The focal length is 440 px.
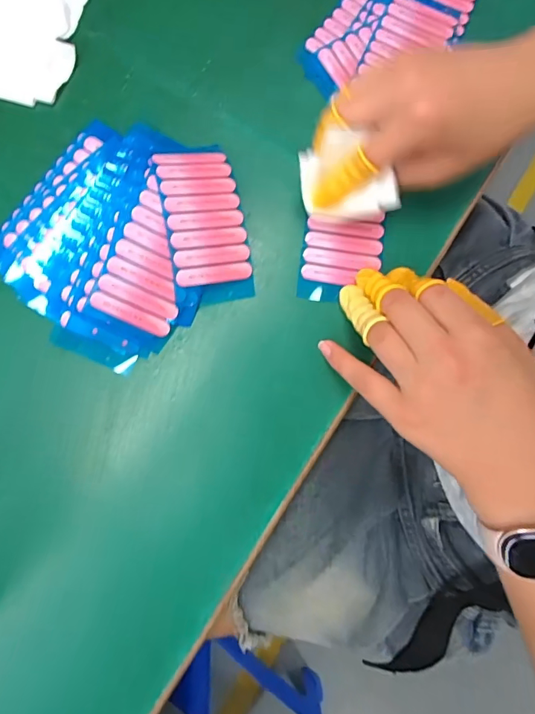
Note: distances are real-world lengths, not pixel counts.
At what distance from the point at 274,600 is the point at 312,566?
0.041 meters

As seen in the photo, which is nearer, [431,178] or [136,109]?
[431,178]

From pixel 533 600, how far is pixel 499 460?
6.0 centimetres

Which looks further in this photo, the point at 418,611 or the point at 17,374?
the point at 418,611

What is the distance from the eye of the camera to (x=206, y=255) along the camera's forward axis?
0.272 m

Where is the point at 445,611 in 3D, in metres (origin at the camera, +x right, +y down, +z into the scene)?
(0.143, 0.203, 0.426)

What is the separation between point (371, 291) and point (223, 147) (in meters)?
0.145

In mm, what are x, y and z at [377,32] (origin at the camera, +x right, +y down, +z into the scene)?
(82, -244, 306)

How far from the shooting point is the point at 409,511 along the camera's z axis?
16.69 inches

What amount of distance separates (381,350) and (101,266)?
173 millimetres

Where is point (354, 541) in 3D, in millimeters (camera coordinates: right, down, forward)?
(66, 141, 392)

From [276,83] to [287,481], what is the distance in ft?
0.918

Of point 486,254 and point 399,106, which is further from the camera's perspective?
point 486,254

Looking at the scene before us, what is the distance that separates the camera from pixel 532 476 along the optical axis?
0.792ft

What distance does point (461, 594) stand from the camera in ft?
1.368

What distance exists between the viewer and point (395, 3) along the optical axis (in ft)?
1.015

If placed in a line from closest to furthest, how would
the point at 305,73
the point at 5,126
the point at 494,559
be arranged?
1. the point at 494,559
2. the point at 5,126
3. the point at 305,73

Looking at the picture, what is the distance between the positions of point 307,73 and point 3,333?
286 mm

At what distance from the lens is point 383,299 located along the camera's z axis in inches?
10.42

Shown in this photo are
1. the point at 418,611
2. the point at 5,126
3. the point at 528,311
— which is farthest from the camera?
the point at 418,611

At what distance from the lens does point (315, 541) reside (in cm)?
41.3

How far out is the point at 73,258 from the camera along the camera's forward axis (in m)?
0.259

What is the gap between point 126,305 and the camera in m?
0.262
